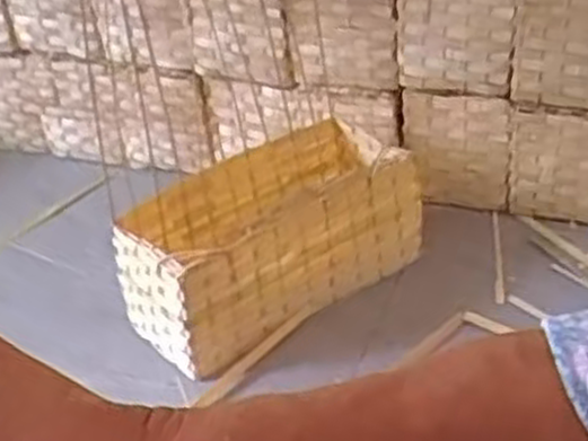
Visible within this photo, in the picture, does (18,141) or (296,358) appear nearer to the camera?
(296,358)

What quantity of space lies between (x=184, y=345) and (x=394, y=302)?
339mm

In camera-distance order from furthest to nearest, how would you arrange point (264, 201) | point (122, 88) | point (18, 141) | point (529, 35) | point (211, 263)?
point (18, 141) → point (122, 88) → point (264, 201) → point (529, 35) → point (211, 263)

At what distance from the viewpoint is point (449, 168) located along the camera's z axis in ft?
5.002

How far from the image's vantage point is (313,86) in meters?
1.544

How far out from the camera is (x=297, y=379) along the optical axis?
1366 millimetres

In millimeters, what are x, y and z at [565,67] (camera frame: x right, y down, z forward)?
(416, -235, 1344)

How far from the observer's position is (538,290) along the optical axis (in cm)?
136.1

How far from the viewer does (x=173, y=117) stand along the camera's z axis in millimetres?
1655

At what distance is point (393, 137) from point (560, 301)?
0.414 meters

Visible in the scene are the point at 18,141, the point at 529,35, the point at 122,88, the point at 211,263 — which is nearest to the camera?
the point at 211,263

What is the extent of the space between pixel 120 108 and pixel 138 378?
1.965ft

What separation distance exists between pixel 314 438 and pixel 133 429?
55 mm

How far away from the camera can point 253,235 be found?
4.089 ft

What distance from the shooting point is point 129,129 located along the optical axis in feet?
5.763

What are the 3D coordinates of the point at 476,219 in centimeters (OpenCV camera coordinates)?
(31.4, -0.2, 152.8)

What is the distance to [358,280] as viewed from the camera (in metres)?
1.414

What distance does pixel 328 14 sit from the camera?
1.482 m

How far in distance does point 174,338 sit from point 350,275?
0.291 metres

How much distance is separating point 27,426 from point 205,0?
1283 mm

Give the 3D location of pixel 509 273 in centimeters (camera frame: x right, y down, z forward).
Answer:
(33.7, 8.3, 138.8)
